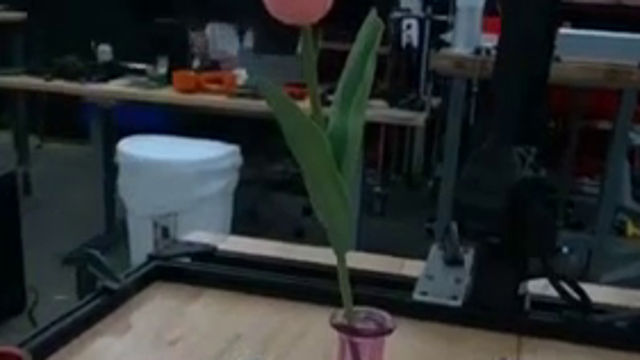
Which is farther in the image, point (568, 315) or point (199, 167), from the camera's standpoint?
point (199, 167)

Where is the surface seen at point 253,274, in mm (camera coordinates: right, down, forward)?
(-71, 103, 794)

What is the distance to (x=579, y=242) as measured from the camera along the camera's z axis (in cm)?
309.2

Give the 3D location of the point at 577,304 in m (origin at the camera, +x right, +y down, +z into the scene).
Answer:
(0.261, 0.126, 0.737)

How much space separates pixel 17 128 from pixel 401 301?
11.331ft

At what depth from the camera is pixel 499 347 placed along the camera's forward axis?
67.9cm

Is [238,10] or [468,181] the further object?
[468,181]

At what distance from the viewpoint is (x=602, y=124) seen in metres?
3.028

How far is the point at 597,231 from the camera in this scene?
2943 millimetres

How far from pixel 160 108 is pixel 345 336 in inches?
110.28

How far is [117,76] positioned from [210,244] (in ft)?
8.440

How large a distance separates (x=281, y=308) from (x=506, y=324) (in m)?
0.226

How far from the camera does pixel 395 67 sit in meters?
3.189

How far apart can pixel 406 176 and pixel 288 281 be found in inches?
116.28

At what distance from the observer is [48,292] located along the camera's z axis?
107.43 inches

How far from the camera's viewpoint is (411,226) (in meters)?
3.525

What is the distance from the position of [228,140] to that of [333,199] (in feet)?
9.777

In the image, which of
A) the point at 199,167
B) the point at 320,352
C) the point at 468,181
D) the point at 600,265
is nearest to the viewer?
the point at 320,352

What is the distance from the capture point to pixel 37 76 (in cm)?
333.5

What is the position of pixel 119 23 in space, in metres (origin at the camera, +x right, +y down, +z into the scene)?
(-0.104, -0.080, 0.398)

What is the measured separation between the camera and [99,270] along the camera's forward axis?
74.1cm

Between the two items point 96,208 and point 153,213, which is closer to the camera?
point 153,213

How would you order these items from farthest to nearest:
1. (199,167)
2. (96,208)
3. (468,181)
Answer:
(96,208) → (199,167) → (468,181)
